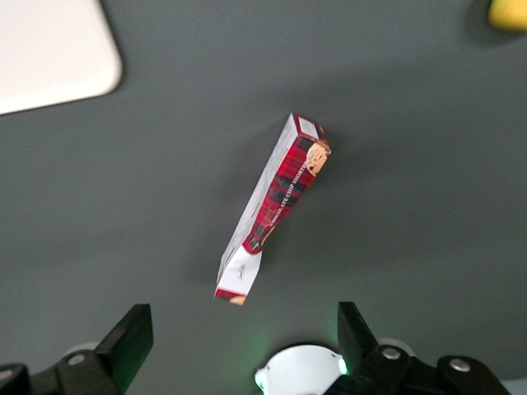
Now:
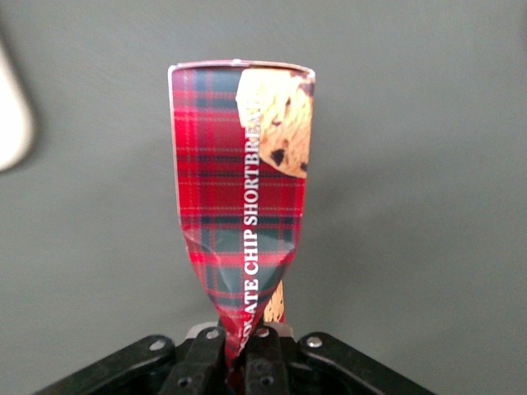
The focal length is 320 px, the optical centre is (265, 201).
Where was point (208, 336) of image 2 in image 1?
on the gripper
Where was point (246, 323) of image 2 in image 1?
moved
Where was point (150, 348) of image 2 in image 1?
on the gripper
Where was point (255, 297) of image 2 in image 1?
moved
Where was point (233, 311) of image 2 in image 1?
moved
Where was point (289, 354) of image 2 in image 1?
on the gripper
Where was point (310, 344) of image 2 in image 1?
on the gripper
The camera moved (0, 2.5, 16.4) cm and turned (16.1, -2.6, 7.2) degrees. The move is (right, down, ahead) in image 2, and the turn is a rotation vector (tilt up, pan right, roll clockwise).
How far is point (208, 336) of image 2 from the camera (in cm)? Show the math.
Match in image 1: it moves with the camera, so can't triangulate
Estimated depth ≈ 11.5 cm
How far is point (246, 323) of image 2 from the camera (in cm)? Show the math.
Match in image 1: it moved, so can't triangulate
Estimated depth ≈ 10.9 cm
